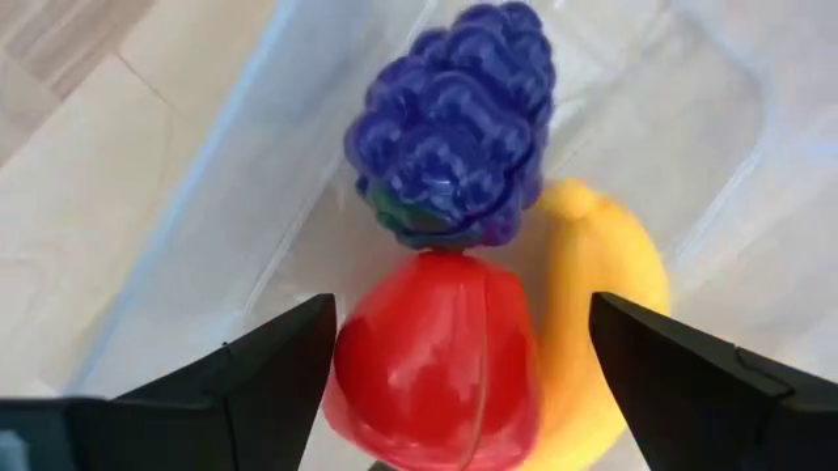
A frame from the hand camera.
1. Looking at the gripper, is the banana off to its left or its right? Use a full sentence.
Compared with the jaws, the banana is off to the right.
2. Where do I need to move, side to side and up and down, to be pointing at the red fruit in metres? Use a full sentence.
Pointing the fingers straight at the red fruit calls for a shift of 0.008 m left and 0.007 m down.
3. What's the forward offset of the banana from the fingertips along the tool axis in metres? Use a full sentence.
Along the gripper's pointing direction, the banana lies ahead of the fingertips by 0.009 m.
